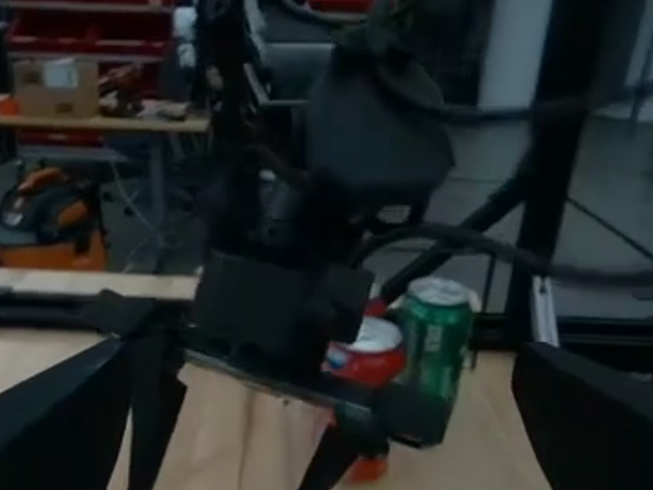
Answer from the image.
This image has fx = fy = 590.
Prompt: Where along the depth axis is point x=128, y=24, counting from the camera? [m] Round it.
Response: Approximately 4.15 metres.

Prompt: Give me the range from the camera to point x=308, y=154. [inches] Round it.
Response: Depth: 10 inches.

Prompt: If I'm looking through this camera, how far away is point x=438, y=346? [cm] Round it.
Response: Close to 53 centimetres.

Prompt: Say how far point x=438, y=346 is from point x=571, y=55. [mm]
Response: Best guess: 352 millimetres.

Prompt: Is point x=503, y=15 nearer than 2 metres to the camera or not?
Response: nope

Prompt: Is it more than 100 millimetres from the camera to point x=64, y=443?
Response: nope

